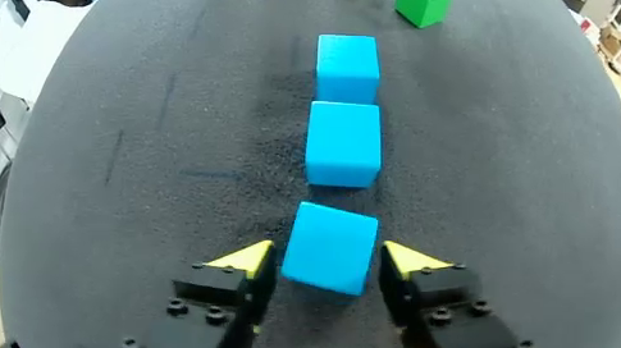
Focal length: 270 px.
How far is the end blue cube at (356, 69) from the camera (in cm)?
13.1
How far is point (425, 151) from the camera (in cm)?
14.3
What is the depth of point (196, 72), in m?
0.165
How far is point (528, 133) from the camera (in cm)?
14.9
